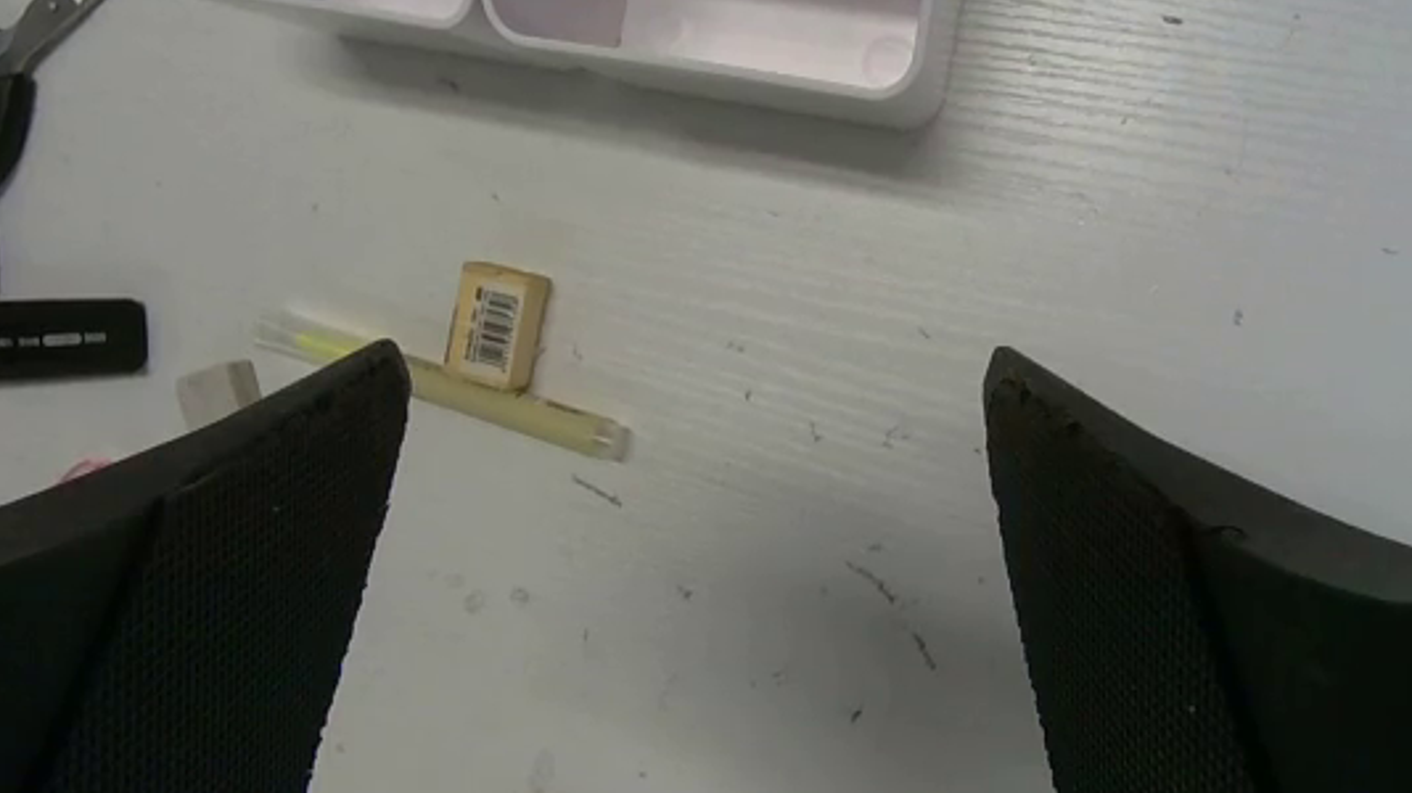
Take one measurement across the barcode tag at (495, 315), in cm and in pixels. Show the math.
Real span ≈ 2.5 cm
Opposite edges: (485, 371), (502, 283)
Span in pixels = √((502 − 485)² + (371 − 283)²) = 90 px
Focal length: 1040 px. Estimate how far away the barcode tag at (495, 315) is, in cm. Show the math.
Depth = focal length × real span / span in pixels = 1040 × 2.5 / 90 = 28.9 cm
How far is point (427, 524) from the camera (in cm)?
30.7
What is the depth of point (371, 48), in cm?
31.0
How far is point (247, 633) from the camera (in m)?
0.101
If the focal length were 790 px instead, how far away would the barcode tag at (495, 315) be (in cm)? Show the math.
Depth = focal length × real span / span in pixels = 790 × 2.5 / 90 = 21.9 cm
